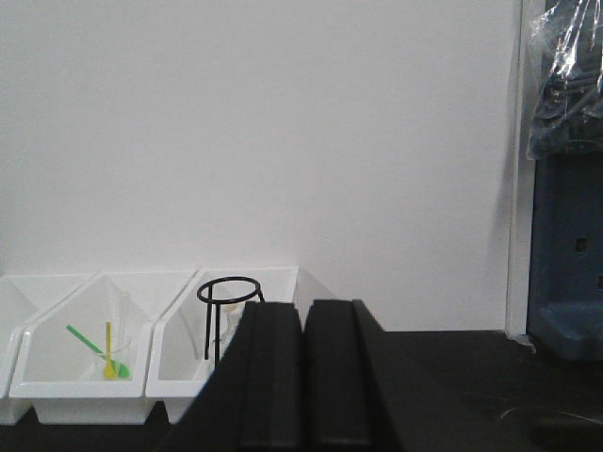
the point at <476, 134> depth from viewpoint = 654 millimetres
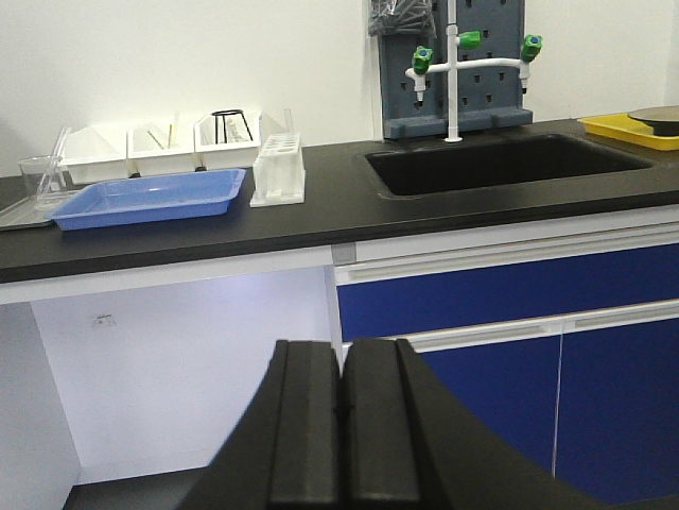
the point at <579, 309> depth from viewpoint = 915 millimetres
